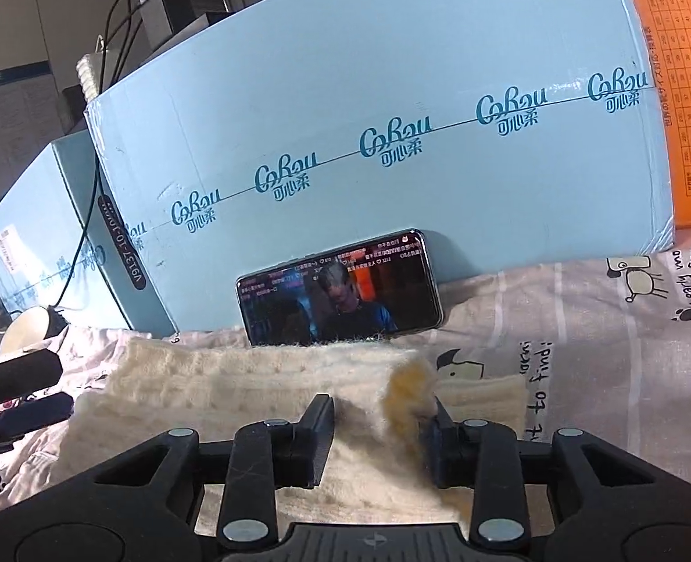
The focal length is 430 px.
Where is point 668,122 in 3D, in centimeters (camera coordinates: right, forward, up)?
(27.9, 28.4, 14.4)

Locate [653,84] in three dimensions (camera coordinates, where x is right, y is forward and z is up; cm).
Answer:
(22.7, 24.0, 15.1)

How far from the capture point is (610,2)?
0.223m

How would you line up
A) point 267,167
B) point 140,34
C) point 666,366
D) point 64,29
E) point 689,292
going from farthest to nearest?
point 64,29, point 140,34, point 267,167, point 689,292, point 666,366

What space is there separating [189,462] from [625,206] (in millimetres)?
334

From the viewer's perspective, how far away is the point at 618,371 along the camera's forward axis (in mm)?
169

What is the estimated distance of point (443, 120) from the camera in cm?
28.6

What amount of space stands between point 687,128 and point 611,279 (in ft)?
0.577

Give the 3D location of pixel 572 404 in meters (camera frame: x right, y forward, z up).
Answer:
(0.104, 0.174, -0.056)

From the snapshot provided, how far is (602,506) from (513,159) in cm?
27.7

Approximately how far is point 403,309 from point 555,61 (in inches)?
8.51

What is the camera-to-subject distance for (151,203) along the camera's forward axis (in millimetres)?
355

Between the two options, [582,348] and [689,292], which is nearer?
[582,348]

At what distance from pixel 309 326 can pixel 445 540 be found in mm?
291

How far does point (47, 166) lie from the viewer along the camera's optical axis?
39.0 centimetres

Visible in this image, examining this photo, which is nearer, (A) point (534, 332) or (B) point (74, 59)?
(A) point (534, 332)

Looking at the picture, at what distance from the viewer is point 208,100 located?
0.310 metres

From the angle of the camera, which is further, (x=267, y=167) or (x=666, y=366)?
(x=267, y=167)

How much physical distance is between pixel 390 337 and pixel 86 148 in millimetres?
383

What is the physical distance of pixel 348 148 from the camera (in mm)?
307

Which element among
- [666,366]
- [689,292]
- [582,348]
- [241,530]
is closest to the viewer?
[241,530]

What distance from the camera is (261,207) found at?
0.336 m

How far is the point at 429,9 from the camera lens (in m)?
0.256
